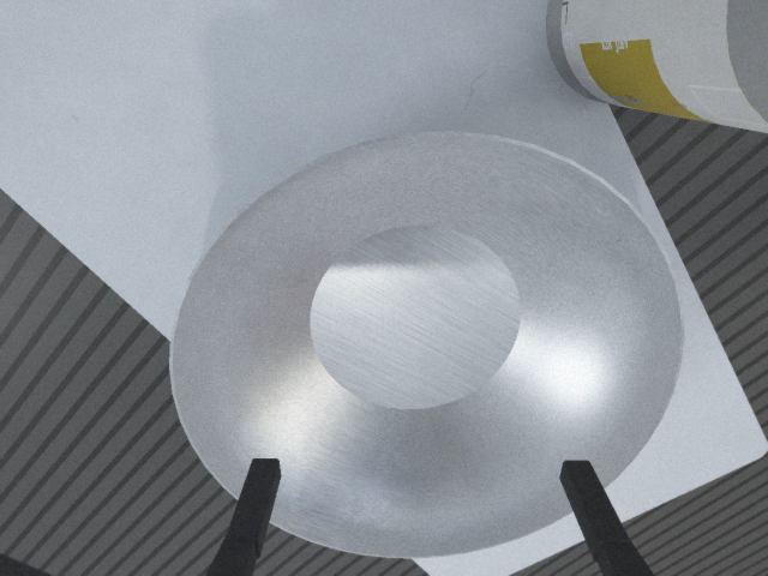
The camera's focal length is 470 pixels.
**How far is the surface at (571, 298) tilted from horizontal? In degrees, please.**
37 degrees

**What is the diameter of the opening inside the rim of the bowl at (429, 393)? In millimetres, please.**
186 millimetres

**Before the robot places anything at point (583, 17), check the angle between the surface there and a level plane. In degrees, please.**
90 degrees

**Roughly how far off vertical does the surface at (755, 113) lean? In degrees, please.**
1 degree

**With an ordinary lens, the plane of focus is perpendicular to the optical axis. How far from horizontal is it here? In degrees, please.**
26 degrees

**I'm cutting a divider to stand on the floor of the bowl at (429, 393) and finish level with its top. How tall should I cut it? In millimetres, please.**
50 millimetres

